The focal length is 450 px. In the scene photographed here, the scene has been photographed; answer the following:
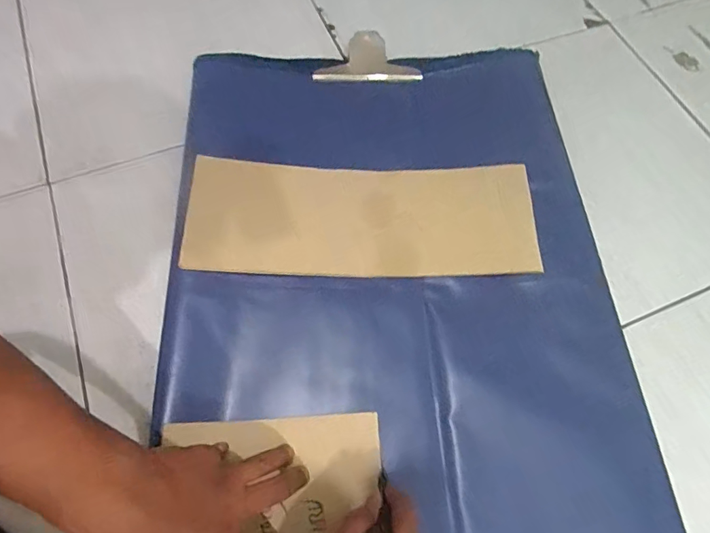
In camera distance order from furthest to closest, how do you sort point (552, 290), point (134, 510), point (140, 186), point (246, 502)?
point (140, 186), point (552, 290), point (246, 502), point (134, 510)

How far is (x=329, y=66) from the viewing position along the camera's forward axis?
0.585m

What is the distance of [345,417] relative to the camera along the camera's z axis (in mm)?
416

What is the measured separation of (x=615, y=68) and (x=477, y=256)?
17.80 inches

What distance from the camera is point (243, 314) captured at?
0.464 metres

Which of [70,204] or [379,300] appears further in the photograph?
[70,204]

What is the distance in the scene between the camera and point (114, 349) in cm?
45.0

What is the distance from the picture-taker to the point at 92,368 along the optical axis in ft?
1.473

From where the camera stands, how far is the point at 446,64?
0.590 meters

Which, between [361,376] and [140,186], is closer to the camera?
[361,376]

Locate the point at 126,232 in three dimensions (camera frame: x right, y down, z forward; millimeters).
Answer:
(-257, -38, 506)

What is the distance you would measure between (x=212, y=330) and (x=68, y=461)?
0.194 m

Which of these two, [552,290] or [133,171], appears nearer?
[552,290]

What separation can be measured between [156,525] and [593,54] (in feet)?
2.597

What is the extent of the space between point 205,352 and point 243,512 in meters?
0.166

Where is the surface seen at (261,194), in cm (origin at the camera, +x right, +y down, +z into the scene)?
(-10.3, -7.9, 49.4)

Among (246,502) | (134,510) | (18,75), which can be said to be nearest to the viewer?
(134,510)

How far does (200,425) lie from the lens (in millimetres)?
407

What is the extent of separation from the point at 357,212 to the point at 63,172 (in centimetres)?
36.0

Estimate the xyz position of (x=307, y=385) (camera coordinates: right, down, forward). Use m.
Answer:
(-0.047, 0.118, 0.445)

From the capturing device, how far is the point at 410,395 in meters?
0.436

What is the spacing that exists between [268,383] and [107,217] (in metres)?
0.271

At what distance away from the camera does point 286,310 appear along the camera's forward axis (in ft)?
1.541
